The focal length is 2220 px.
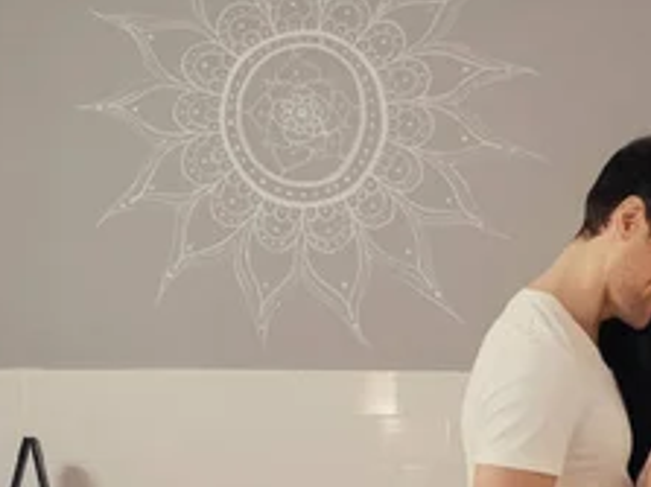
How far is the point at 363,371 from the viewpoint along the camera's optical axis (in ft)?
15.6

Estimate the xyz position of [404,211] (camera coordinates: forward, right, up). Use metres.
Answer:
(4.82, 0.17, 0.07)

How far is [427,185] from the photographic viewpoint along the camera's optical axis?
483cm

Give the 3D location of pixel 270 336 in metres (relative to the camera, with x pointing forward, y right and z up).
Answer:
(4.78, -0.12, -0.20)

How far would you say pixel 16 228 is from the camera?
4.83m

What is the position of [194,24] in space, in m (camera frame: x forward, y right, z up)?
(4.92, -0.29, 0.48)

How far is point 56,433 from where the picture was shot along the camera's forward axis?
15.6 ft

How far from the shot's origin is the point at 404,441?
15.5ft

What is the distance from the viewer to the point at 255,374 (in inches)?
187

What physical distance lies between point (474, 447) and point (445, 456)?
6.53 ft

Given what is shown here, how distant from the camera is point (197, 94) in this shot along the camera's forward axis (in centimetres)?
488

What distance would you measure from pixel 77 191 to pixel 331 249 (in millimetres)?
564

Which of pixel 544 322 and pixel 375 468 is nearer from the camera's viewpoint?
pixel 544 322

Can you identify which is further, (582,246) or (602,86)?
(602,86)

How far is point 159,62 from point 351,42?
0.42 meters

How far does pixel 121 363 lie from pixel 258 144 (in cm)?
56

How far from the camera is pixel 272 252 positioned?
481 centimetres

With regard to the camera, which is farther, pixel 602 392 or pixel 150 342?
pixel 150 342

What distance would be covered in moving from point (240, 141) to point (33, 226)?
483 millimetres

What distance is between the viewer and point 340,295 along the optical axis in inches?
189

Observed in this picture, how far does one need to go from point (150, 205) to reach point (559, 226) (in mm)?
886
